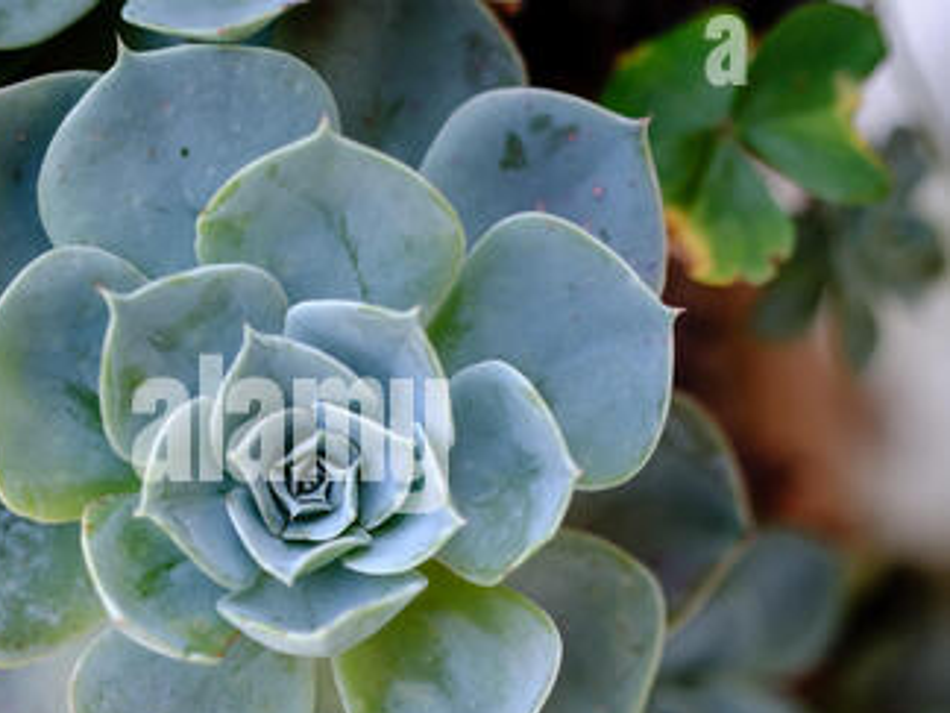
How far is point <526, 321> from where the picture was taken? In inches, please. 10.2
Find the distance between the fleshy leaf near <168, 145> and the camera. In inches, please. 10.1
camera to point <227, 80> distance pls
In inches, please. 10.0
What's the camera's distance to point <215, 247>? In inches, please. 10.0
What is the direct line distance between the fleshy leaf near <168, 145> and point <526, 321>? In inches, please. 2.1
